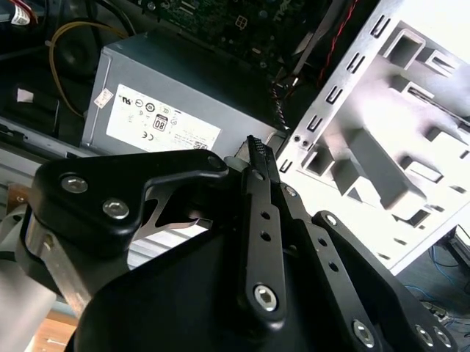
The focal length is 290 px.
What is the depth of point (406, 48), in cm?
29.4
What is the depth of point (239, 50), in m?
0.317
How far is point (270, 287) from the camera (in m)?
0.068
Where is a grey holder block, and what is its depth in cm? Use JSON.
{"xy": [402, 198], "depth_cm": 25.5}
